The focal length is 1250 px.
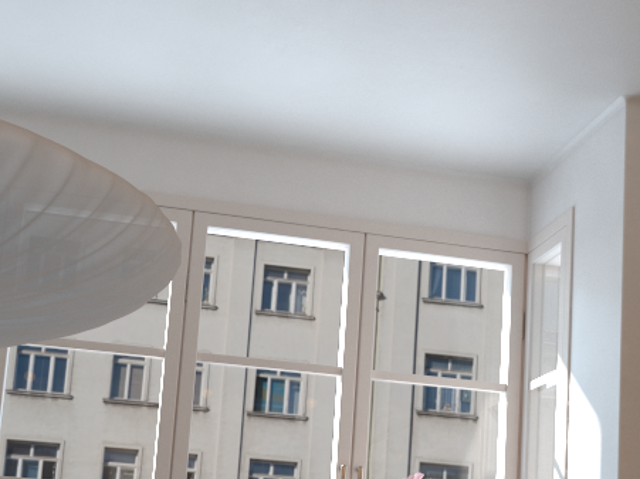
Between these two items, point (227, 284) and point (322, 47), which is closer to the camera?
point (322, 47)

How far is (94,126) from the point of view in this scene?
5.01 metres

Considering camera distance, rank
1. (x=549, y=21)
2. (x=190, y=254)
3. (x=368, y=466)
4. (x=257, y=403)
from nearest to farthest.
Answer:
(x=549, y=21) → (x=190, y=254) → (x=368, y=466) → (x=257, y=403)

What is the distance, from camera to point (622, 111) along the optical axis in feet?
14.6

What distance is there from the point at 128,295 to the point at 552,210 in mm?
2895

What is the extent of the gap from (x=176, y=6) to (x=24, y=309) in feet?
6.38

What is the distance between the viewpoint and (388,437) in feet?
181

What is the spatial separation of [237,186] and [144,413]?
55121 mm

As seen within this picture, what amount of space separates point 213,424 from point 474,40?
55.5 metres

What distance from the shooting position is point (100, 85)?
15.4ft

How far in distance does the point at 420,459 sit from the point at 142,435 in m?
13.4

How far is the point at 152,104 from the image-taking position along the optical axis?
15.8 feet

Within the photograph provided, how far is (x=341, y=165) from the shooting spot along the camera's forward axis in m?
5.17

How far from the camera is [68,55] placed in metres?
4.48

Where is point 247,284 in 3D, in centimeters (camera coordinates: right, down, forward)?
(-342, 216, 6027)

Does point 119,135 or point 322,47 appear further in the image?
point 119,135

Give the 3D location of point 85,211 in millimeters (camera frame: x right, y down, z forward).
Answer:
(-374, -41, 2071)

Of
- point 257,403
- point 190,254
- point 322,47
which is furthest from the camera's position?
point 257,403

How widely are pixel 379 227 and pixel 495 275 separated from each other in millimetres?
51907

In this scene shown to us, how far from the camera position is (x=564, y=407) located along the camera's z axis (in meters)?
4.57

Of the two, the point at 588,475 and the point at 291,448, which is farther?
the point at 291,448

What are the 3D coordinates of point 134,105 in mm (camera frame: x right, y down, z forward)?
(-690, -493, 4852)

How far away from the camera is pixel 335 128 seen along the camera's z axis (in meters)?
4.91
